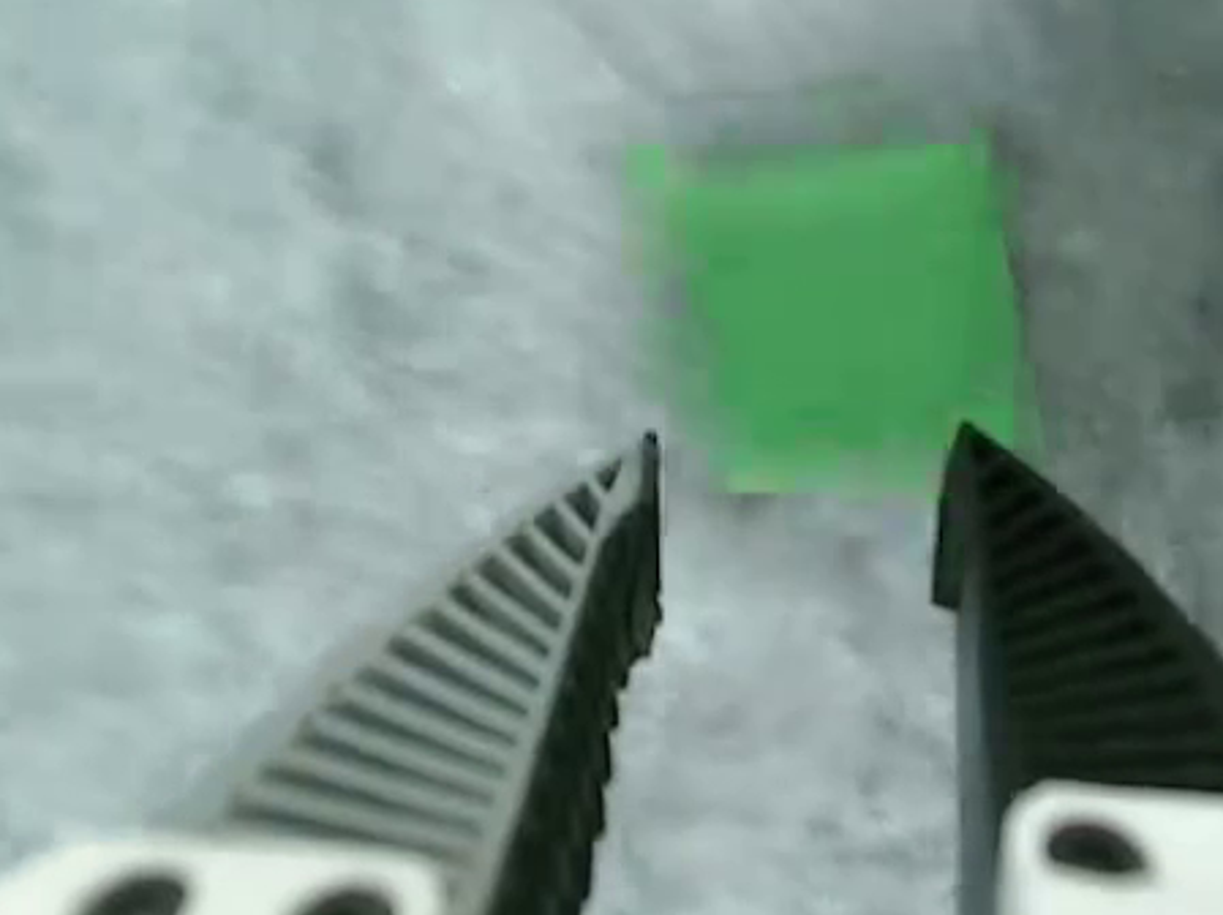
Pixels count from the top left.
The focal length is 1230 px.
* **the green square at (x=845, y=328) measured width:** 4.0 cm.
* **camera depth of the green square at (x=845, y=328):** 13.9 cm.
